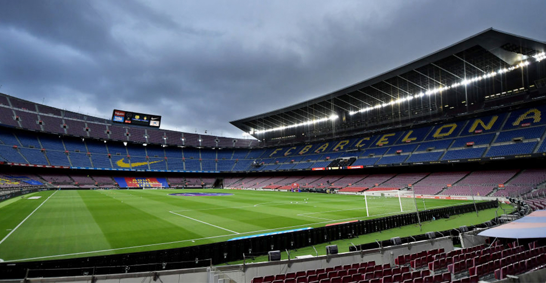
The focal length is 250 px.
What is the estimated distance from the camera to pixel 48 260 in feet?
24.8

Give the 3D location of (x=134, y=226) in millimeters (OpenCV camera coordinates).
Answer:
(-9385, 5793, 16906)

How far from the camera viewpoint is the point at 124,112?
243 ft

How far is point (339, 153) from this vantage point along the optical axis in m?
58.9

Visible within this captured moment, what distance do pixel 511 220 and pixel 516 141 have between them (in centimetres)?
3157

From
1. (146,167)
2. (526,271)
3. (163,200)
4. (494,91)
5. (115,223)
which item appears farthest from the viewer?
(146,167)

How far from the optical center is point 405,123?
52188mm

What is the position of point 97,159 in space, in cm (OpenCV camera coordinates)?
(-4424, 455, 6284)

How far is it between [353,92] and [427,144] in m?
16.1

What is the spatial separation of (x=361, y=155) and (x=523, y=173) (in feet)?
82.0

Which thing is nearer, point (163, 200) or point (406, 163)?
point (163, 200)

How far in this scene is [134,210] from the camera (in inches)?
928

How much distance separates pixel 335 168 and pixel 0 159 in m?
64.8

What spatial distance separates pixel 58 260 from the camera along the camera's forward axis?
7.71 m

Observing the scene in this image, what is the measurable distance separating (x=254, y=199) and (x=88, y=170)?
2017 inches

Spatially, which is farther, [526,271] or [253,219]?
[253,219]

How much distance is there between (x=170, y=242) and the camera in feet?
43.5

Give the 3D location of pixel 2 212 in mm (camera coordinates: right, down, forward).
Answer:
(-22112, 5812, 20328)

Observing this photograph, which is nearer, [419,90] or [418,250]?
[418,250]

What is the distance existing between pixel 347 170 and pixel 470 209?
114 ft

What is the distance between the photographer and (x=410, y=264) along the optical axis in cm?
857

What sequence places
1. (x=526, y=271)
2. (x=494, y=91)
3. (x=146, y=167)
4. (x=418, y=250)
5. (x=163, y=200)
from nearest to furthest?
(x=526, y=271)
(x=418, y=250)
(x=163, y=200)
(x=494, y=91)
(x=146, y=167)

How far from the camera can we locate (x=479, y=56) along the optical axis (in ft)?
107
